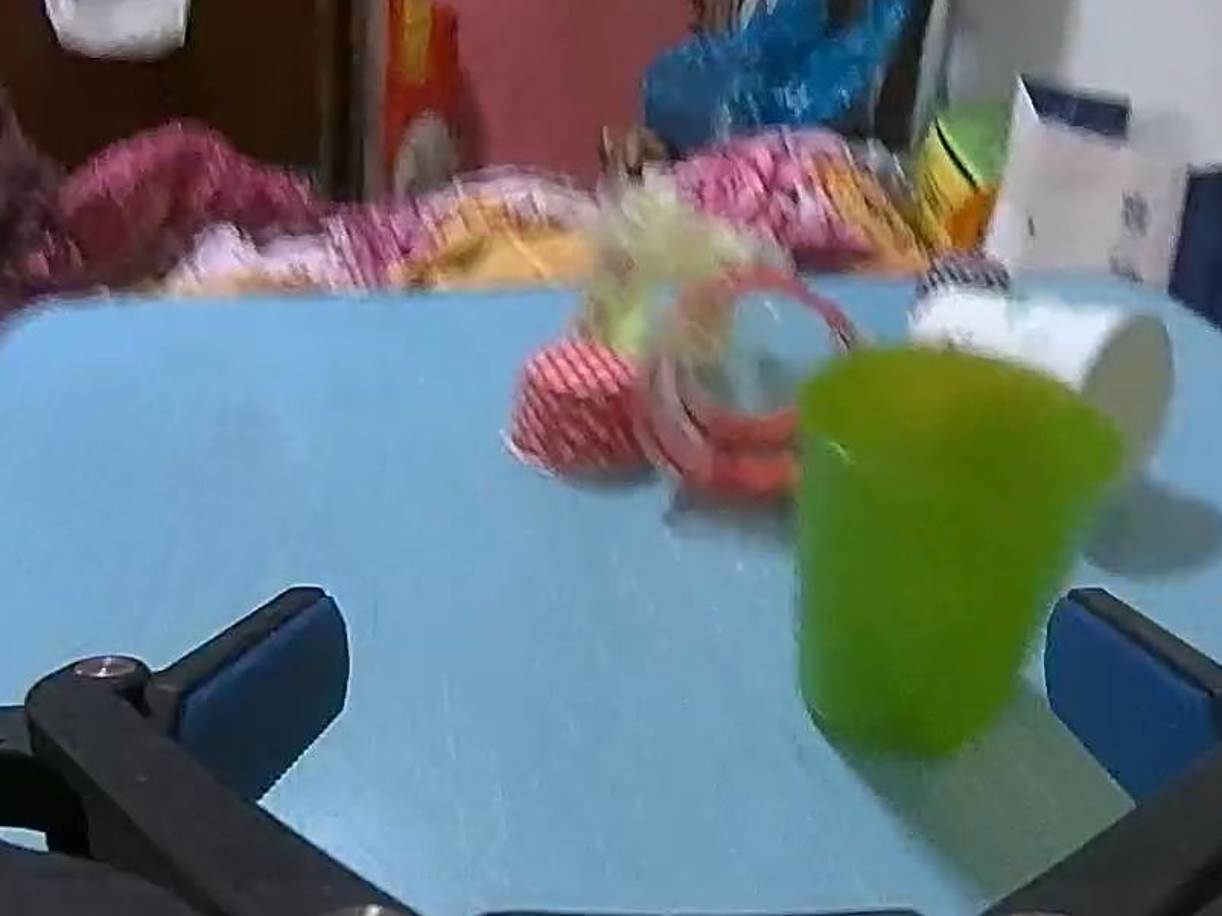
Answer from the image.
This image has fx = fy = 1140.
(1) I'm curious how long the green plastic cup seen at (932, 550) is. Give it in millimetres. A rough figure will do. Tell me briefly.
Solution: Roughly 102 mm at its longest.
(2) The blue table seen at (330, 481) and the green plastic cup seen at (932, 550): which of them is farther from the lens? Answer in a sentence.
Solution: The more distant is the blue table.
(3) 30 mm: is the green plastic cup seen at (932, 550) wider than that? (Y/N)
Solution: Y
